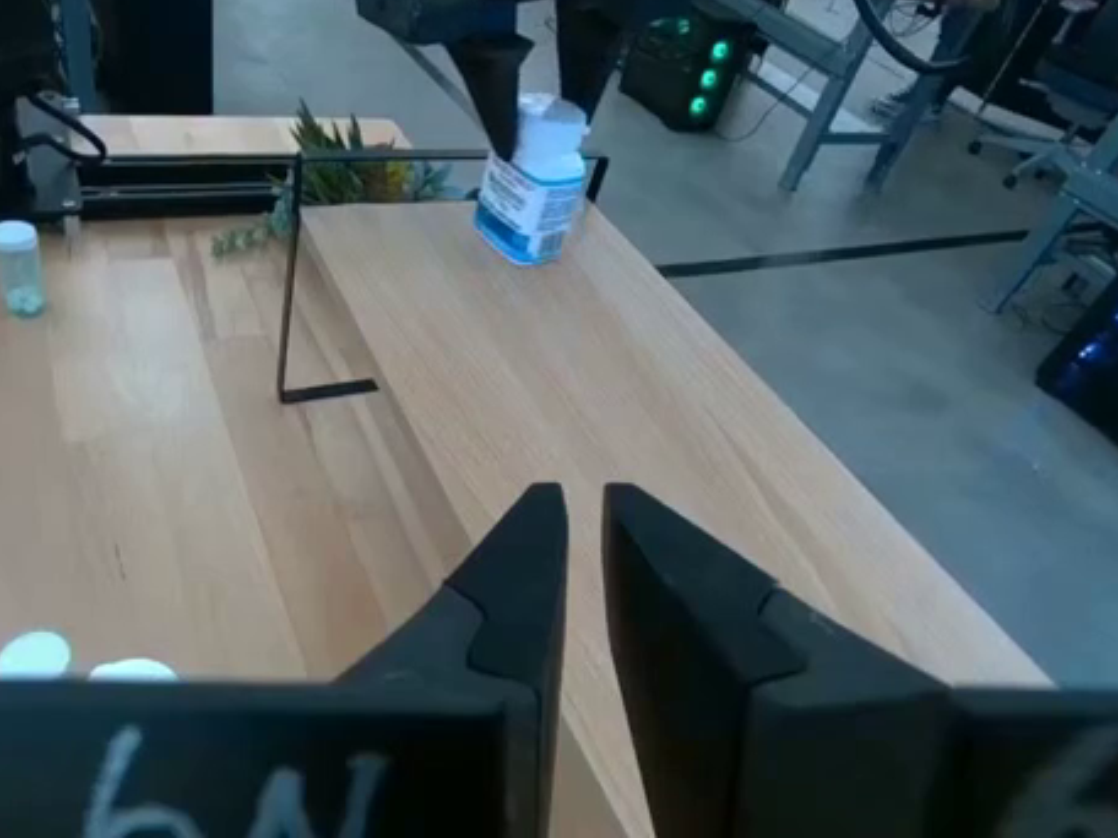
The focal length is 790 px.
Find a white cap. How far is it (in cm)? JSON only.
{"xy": [15, 238], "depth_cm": 50.7}
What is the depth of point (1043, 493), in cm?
215.6
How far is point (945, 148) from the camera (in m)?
4.316
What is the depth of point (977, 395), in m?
2.463
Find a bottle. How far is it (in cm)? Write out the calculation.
Position in the image: (533, 187)
Edges: (508, 258), (561, 100)
Span in pixels = sqrt((561 - 508)^2 + (258 - 100)^2) = 167 px
True span: about 9.0 cm
Distance = focal length * true span / span in pixels = 790 * 9.0 / 167 = 42.6 cm
